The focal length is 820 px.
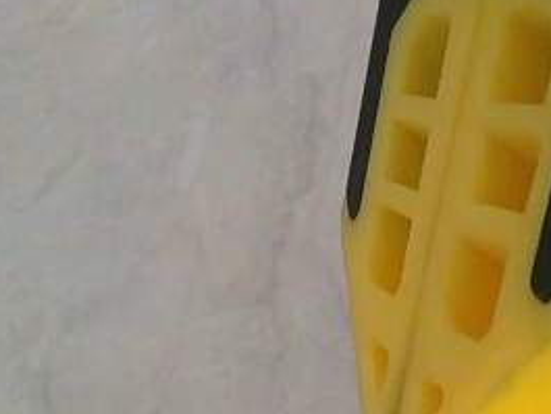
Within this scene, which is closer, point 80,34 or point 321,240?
point 321,240

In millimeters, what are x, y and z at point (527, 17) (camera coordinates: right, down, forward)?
(25, -19, 82)

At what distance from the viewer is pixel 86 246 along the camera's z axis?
0.438 metres

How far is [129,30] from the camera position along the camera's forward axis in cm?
55.5

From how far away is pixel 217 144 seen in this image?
45.9 cm

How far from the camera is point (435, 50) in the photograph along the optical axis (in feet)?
0.335

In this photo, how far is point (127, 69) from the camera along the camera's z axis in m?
0.528

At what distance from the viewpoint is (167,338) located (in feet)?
1.254

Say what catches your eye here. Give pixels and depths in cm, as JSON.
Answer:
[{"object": "pale marbled bench", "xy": [36, 200], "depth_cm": 47.2}]

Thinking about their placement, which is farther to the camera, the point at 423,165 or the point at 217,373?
the point at 217,373

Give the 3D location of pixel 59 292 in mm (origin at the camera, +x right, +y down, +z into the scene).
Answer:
(-107, 44, 422)

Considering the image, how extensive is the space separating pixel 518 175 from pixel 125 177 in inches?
15.53

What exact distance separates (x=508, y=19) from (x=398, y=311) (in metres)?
0.035

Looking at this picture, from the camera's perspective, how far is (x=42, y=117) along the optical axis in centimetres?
52.2

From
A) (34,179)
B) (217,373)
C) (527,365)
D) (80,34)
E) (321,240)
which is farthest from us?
(80,34)

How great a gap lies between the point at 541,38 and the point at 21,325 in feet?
1.224

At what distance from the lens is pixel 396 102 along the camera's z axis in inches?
4.15

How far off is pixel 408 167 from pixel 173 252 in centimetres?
32.1
